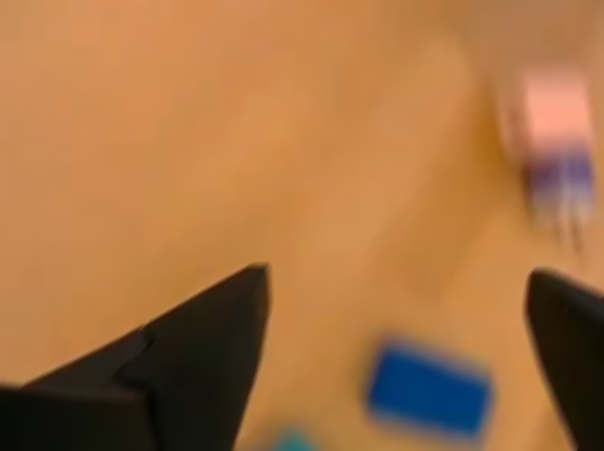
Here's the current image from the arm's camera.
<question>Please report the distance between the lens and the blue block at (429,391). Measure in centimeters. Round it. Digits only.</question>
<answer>26</answer>
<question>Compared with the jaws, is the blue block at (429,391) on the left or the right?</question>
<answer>right</answer>
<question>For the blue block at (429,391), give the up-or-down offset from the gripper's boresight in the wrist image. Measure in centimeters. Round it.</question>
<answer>down by 13</answer>
